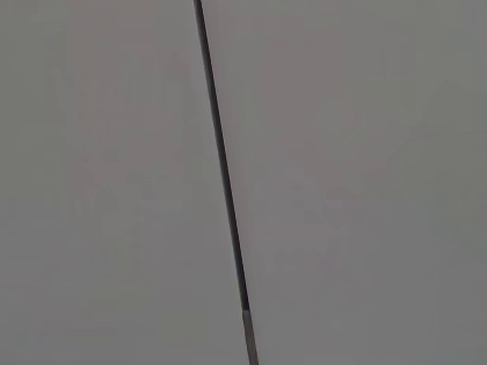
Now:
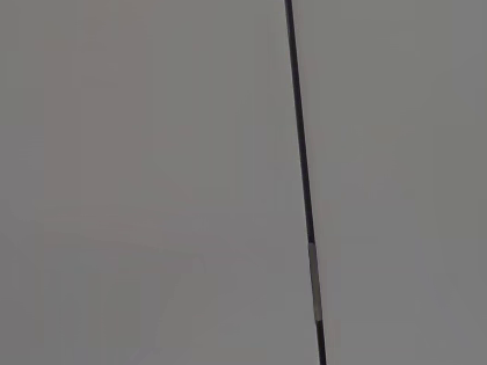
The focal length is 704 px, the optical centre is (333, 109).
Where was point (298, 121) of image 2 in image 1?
[225, 180]
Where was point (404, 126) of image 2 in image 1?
[335, 178]
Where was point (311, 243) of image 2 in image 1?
[245, 311]
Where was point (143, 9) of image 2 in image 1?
[51, 73]
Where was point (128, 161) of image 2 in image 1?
[43, 237]
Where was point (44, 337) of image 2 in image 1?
out of view
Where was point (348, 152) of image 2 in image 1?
[279, 209]
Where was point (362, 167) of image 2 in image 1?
[294, 224]
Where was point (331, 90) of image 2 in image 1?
[257, 146]
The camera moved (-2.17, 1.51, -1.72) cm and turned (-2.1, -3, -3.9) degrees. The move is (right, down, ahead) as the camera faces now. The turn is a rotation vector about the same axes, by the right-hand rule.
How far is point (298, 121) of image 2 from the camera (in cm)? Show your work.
In image 1: (225, 180)
Lens distortion: small
With the camera's turn undone = (225, 180) rotated by (2.1, 3, 3.9) degrees = (259, 147)
Parallax in x = 259 - 298 = -39 px
Pixels from centre = 259 - 333 = -74 px
Depth = (focal length × move right - pixels from centre × move ahead) / parallax = (704 × (-2.17) - (-74) × (-1.72)) / (-39) = (-1527.68 - 127.28) / (-39) = -1654.96 / (-39) = 42.4 cm
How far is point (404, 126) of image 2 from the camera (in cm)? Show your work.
In image 1: (335, 178)
Lens distortion: small
With the camera's turn undone = (335, 178) rotated by (2.1, 3, 3.9) degrees = (368, 153)
Parallax in x = 368 - 404 = -36 px
Pixels from centre = 368 - 333 = 35 px
Depth = (focal length × move right - pixels from centre × move ahead) / parallax = (704 × (-2.17) - 35 × (-1.72)) / (-36) = (-1527.68 - (-60.2)) / (-36) = -1467.48 / (-36) = 40.8 cm
